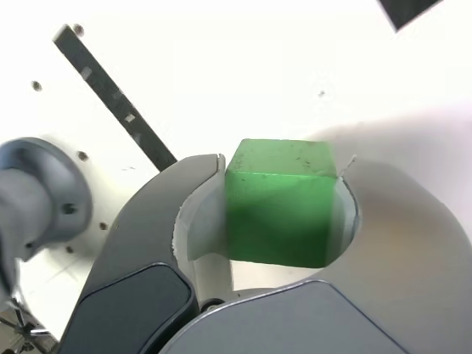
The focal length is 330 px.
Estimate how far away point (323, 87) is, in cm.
21.5
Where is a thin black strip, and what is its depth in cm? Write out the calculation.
Position in the image: (68, 42)
Opposite edges: (105, 106), (122, 92)
Span in pixels = sqrt((122 - 105)**2 + (106 - 92)**2) = 22 px
Physical span ~ 1.8 cm
Depth = focal length * physical span / span in pixels = 330 * 1.8 / 22 = 27.0 cm
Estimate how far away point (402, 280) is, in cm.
6.2
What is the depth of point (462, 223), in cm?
22.7
